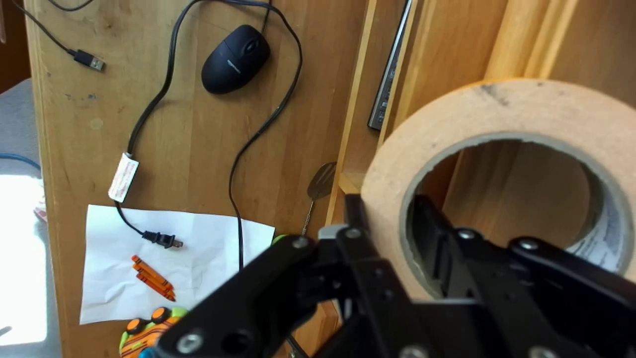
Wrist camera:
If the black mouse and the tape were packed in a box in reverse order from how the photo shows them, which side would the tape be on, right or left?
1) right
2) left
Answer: 2) left
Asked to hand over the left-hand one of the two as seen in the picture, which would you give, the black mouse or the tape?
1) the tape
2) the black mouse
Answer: 2) the black mouse
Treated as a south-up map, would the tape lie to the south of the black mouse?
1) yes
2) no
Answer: 2) no
